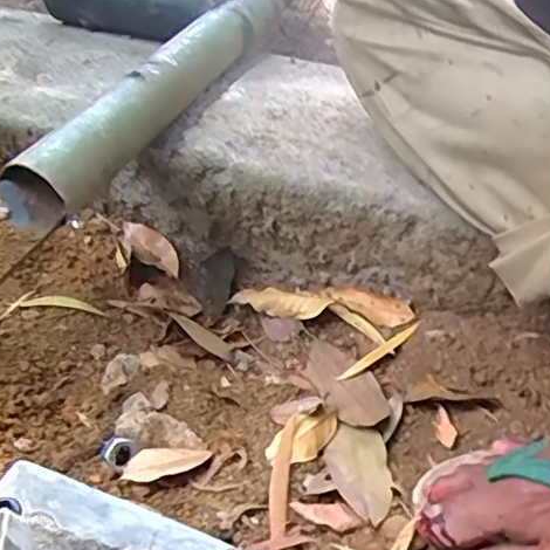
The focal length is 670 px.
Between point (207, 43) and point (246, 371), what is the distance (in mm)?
318

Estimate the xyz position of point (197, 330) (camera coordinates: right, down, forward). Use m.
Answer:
(-0.066, 0.047, 0.561)

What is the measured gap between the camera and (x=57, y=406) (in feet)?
1.671

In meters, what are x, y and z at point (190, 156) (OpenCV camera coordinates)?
(-0.073, -0.102, 0.571)

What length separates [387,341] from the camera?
562 millimetres

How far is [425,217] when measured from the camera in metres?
0.528

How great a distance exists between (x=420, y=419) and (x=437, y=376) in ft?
0.154

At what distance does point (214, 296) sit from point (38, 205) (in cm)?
19.4

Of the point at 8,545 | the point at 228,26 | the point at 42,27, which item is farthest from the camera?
the point at 42,27

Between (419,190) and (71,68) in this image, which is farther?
(71,68)

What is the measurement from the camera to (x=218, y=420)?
0.502 metres

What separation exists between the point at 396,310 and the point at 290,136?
0.587 ft

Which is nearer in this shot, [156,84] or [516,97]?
[516,97]

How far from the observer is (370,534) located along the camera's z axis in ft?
1.426

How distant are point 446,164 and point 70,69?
1.348 ft

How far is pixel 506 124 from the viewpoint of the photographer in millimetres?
440

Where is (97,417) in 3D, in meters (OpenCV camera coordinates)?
(-0.135, 0.109, 0.501)

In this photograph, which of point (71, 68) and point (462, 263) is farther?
point (71, 68)

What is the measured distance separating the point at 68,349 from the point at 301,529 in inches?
9.42

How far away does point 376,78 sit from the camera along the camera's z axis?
20.74 inches

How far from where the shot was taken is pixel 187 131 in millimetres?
594

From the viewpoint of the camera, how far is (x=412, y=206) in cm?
53.2

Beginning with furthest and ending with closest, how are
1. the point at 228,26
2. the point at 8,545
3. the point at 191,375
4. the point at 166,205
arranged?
the point at 228,26 > the point at 166,205 > the point at 191,375 > the point at 8,545
